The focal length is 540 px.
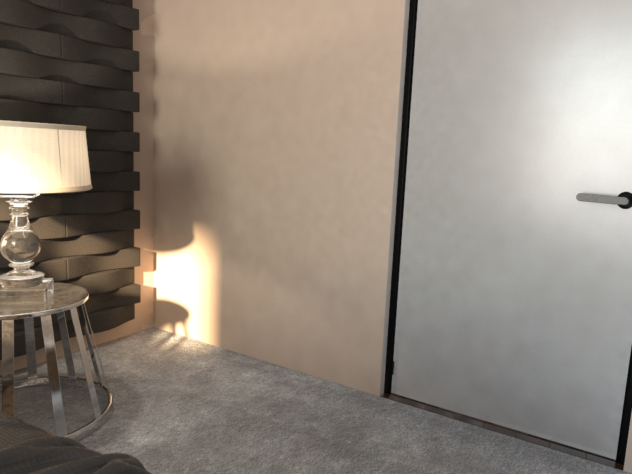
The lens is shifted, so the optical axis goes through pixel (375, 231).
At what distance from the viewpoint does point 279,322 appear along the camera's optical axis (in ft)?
8.72

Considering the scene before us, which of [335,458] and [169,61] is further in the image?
[169,61]

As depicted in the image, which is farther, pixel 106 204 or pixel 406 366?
pixel 106 204

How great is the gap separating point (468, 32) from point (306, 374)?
1688 mm

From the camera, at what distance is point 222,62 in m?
2.66

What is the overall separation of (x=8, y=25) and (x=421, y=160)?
1.76 m

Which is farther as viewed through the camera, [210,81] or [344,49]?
[210,81]

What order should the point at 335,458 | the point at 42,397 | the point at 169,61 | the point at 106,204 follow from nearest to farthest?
the point at 335,458
the point at 42,397
the point at 106,204
the point at 169,61

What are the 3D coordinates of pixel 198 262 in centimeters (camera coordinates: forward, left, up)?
(288, 94, -16)

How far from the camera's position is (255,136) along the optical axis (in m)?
2.61

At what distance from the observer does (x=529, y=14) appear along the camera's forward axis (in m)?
2.00

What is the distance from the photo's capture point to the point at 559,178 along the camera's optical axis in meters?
2.01

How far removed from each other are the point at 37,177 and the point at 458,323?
1.62 m

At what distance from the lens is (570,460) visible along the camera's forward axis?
6.57 feet

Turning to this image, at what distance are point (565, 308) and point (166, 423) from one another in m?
1.58

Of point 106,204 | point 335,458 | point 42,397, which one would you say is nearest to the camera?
point 335,458

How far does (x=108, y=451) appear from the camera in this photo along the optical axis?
6.15ft

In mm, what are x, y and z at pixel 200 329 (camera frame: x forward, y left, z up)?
(2929, 944, -530)

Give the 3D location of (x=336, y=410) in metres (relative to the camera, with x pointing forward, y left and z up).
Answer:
(2.27, 0.17, -0.75)

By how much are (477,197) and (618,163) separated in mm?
526

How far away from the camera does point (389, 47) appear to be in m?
2.22

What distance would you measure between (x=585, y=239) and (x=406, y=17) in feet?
3.68

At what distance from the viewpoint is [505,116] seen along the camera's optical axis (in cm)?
208
